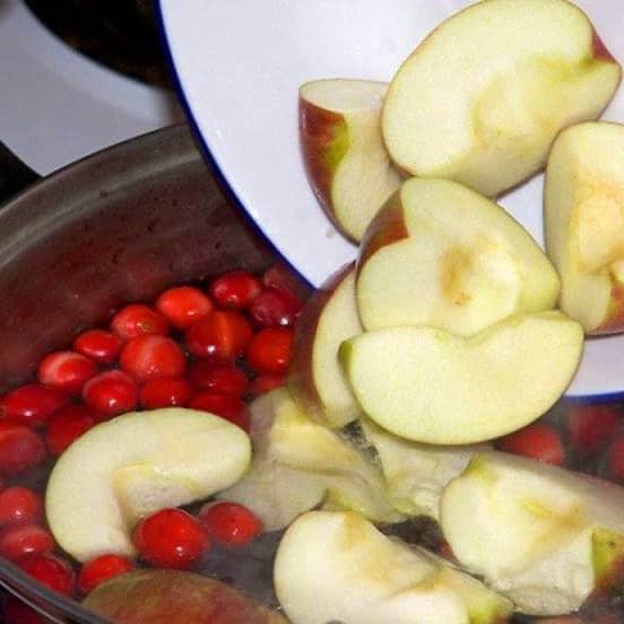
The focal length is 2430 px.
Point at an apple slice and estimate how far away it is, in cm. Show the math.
Location: (464, 377)
Endpoints: (353, 390), (577, 363)
Span in pixels = √((577 − 353)² + (390 − 363)²) = 226 px
Actual span ≈ 6.2 cm
Depth = focal length × actual span ÷ span in pixels = 2430 × 6.2 ÷ 226 = 66.7 cm
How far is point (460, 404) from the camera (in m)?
0.665
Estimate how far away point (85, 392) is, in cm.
72.6
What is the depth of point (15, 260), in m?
0.698
